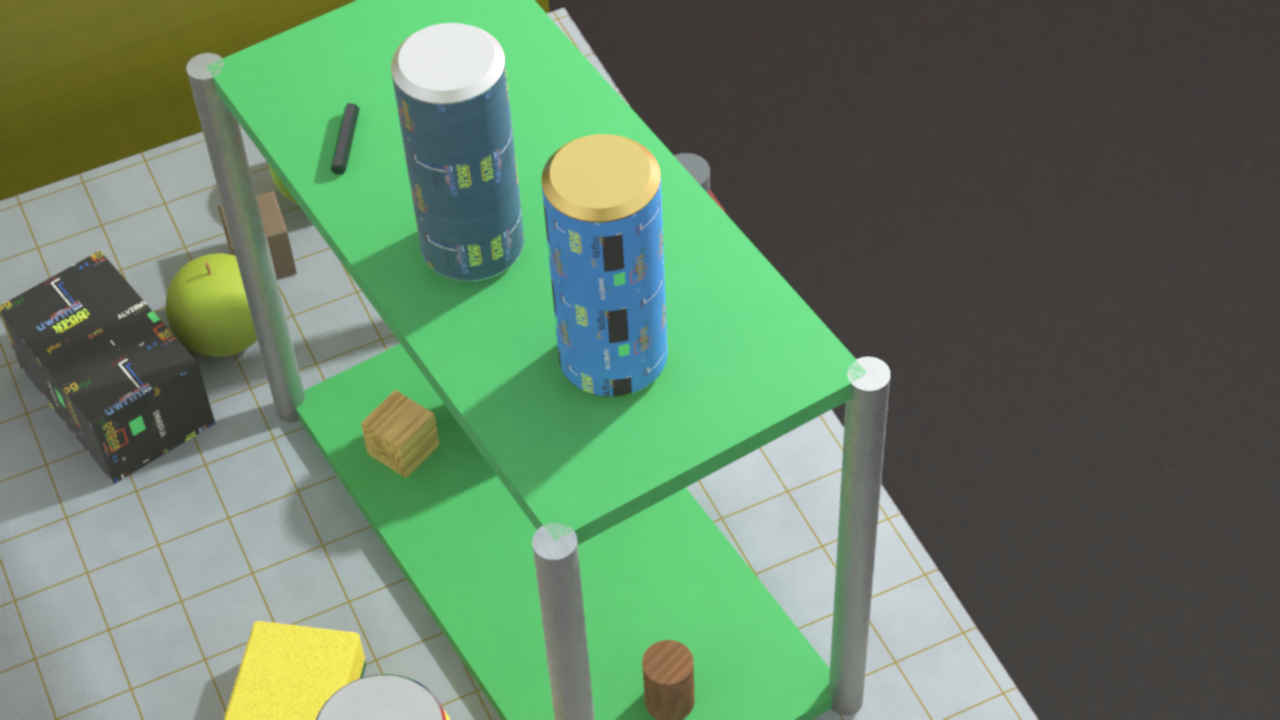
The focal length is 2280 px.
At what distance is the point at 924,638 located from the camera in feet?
4.498

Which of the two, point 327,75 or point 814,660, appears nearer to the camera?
point 327,75

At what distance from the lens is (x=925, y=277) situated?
258.9 centimetres

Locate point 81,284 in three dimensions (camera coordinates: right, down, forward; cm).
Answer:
(-36.4, -4.9, 148.5)

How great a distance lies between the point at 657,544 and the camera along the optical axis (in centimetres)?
140.4

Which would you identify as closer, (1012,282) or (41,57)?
(41,57)

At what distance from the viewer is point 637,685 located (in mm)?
1342

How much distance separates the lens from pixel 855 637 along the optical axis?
1.272 metres

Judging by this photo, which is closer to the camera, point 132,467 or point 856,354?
point 132,467

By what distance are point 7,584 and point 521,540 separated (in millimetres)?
322

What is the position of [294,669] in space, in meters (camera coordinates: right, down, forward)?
(-0.202, 0.181, 1.333)

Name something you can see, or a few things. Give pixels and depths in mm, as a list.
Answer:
- can (459, 150): 1070 mm

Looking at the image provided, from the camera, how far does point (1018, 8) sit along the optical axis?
2.861 m

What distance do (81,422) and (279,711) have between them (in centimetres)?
25.1

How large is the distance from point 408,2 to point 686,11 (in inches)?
64.06

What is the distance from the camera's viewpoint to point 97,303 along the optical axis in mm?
1474

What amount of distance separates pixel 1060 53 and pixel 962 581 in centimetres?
79.3

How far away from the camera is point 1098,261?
2.595 metres
